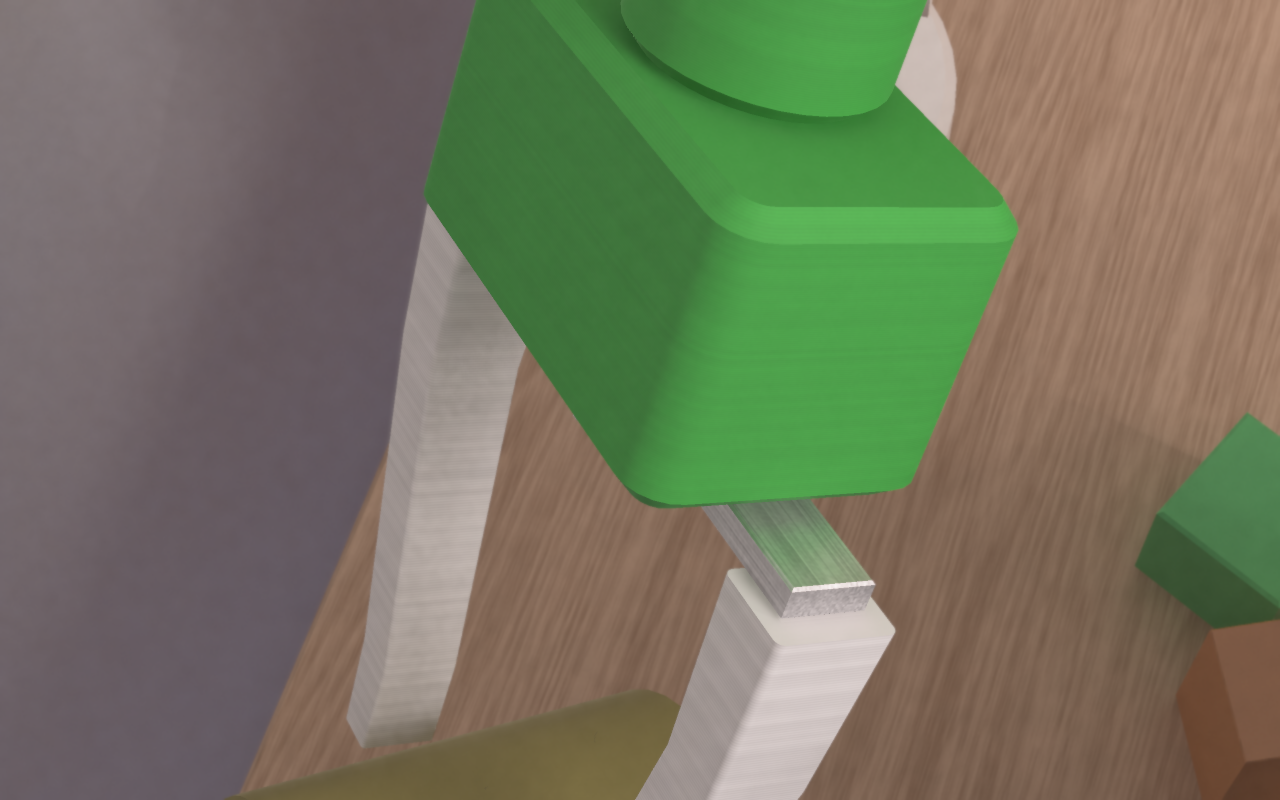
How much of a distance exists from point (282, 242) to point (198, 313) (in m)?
0.092

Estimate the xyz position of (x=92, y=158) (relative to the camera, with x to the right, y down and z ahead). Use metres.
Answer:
(-0.199, -0.088, 0.922)

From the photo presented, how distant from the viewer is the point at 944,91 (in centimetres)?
83.3

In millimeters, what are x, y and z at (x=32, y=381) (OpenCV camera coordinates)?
(-223, -7, 930)

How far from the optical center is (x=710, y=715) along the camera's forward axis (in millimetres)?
387

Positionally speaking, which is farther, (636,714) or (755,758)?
(636,714)

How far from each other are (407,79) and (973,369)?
20.69 inches

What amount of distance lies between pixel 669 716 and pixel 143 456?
61.4 cm

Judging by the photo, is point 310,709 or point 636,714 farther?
point 310,709

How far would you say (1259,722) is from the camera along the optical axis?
71.4 centimetres

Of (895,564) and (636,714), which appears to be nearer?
(636,714)

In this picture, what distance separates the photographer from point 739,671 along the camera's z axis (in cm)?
37.9

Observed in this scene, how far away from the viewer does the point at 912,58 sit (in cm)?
83.8

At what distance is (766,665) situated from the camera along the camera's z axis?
1.221ft

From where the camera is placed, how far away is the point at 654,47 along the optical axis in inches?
14.65

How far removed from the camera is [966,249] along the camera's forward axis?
0.367m

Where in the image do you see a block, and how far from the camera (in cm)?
[1223, 532], 75.3 cm

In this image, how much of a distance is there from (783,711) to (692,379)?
0.055 m
